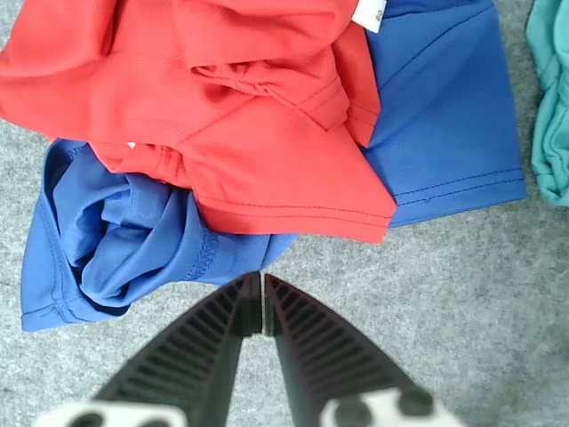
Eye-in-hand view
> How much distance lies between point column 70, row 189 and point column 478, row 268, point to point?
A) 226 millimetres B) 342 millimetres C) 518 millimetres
A
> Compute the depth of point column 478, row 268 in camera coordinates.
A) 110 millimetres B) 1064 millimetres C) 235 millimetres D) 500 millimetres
C
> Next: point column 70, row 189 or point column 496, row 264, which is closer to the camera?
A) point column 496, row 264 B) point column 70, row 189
B
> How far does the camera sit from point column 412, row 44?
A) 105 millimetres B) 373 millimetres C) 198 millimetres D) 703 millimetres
C
